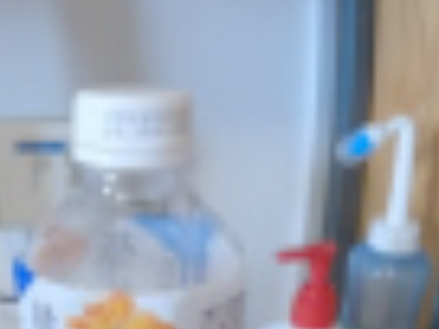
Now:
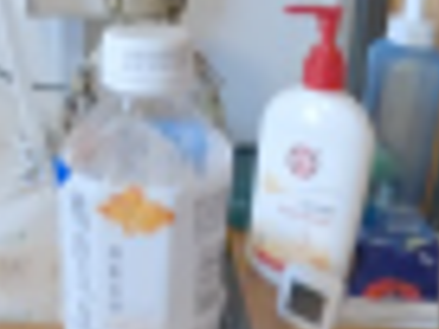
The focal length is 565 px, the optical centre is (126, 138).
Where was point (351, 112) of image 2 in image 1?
out of view
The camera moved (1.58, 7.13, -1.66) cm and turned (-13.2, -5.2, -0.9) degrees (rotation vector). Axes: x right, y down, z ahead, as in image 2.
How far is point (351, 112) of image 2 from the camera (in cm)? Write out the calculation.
Same point in image 1: out of view, so can't triangulate
Depth ≈ 31.9 cm
